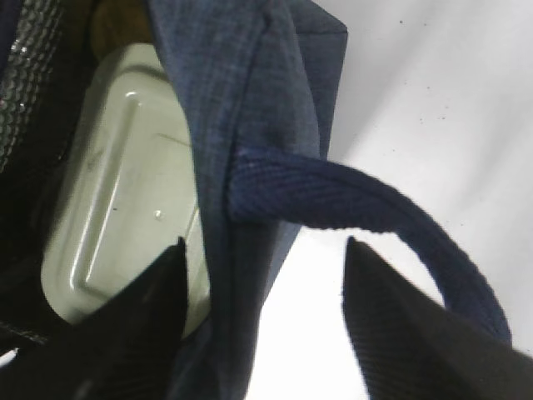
Fingertips: closer than 20 cm to the lunch box at (125,192)? (Y/N) Y
